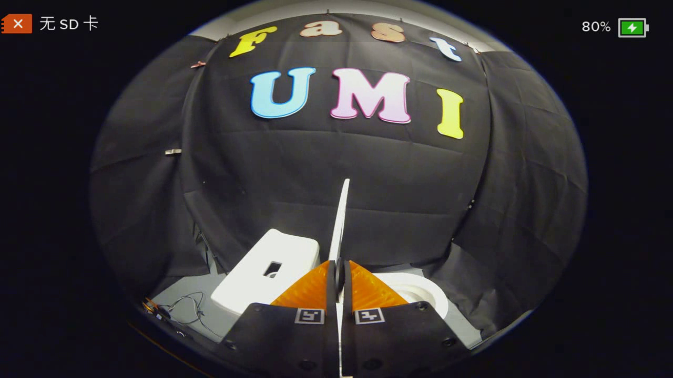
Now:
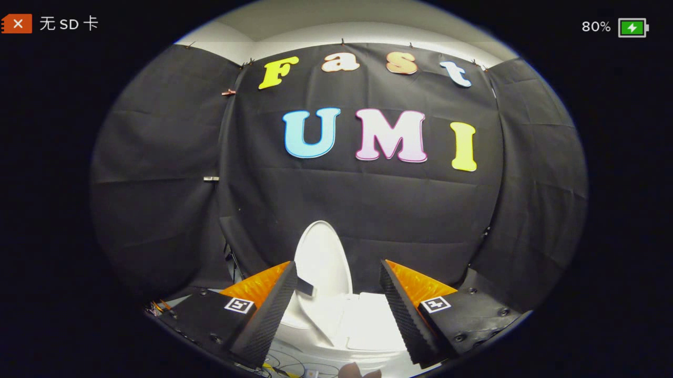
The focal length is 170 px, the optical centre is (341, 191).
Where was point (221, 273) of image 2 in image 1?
[193, 258]
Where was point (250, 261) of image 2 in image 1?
[220, 240]
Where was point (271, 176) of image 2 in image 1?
[236, 142]
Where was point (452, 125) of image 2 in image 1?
[439, 91]
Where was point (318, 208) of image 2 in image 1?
[289, 173]
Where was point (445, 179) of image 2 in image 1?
[429, 144]
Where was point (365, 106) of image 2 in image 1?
[343, 66]
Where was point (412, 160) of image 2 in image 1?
[394, 120]
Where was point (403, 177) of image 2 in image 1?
[383, 138]
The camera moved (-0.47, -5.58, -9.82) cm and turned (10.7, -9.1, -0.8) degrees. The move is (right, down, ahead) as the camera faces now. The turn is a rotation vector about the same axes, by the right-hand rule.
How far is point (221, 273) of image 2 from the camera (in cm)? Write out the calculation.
Same point in image 1: (193, 258)
Lens distortion: too large to triangulate
Depth by eye ≈ 95.0 cm
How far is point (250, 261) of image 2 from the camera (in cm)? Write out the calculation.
Same point in image 1: (220, 240)
Lens distortion: too large to triangulate
Depth by eye ≈ 107.7 cm
